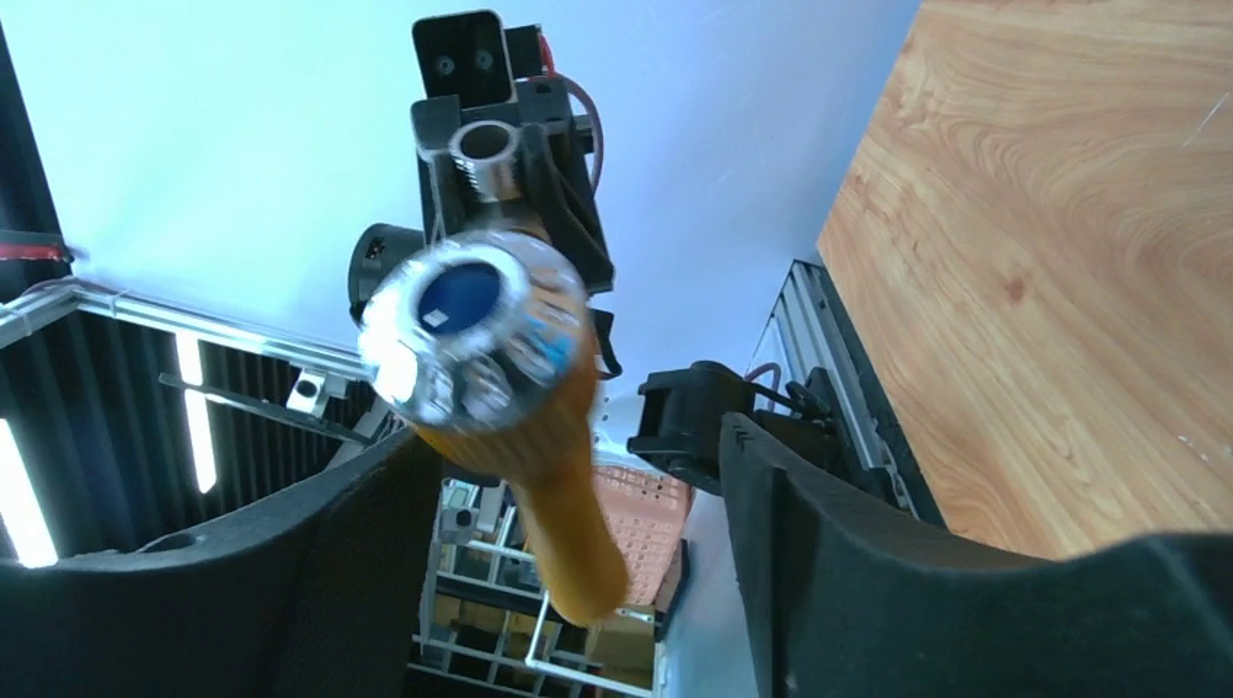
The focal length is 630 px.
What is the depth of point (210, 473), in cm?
337.3
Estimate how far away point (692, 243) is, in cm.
72.8
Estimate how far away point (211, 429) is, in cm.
332.5
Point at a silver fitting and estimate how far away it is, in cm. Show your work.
Position in the image: (486, 138)
Edge pixels: (483, 121), (485, 202)
Apparent size = √((485 - 483)² + (202 - 121)²) = 81 px
True size ≈ 2.4 cm
Depth = focal length · true size / apparent size = 630 · 2.4 / 81 = 18.7 cm
